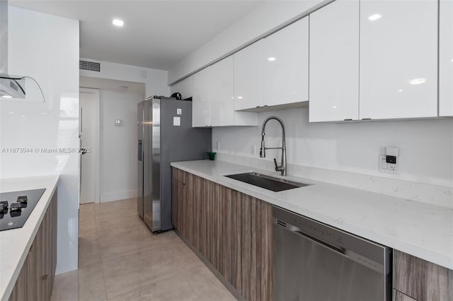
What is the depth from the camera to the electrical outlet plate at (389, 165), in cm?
150.9
